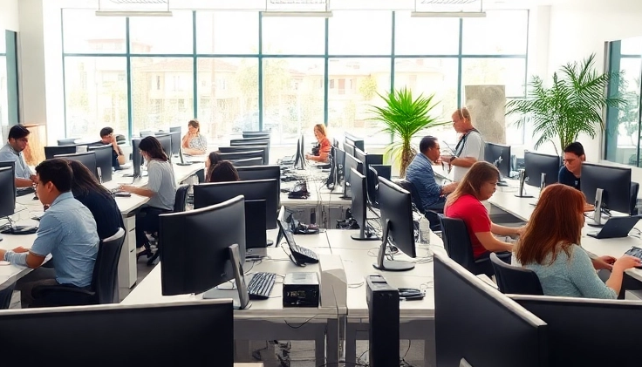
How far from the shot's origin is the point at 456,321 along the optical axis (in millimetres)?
2208

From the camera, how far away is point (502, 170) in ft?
31.4

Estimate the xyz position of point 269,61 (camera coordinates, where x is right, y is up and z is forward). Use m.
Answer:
(-0.88, 2.07, 14.03)

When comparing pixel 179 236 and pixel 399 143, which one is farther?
pixel 399 143

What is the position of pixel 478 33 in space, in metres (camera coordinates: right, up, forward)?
(2.67, 2.54, 14.04)

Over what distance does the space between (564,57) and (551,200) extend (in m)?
9.78

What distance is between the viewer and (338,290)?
3.74 metres

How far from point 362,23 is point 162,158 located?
7.14 m

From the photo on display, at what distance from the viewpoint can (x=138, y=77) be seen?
14013 millimetres

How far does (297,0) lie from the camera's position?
480 inches

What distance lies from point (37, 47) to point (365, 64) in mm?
5290

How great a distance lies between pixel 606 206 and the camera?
646 centimetres

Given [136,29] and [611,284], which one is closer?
[611,284]

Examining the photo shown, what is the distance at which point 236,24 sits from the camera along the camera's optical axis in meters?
13.9

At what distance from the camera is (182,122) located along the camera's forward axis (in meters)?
14.1

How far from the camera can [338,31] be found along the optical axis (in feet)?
45.8

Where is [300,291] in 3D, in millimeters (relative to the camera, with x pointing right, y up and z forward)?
(-94, -499, 3761)

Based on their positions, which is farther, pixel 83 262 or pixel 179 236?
pixel 83 262

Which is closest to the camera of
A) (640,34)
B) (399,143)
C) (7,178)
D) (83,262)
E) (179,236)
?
(179,236)

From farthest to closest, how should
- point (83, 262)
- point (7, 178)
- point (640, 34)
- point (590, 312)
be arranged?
point (640, 34) → point (7, 178) → point (83, 262) → point (590, 312)

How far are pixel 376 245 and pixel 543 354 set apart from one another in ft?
12.4

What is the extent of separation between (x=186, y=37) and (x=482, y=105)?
5065 mm

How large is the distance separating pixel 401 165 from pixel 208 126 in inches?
164
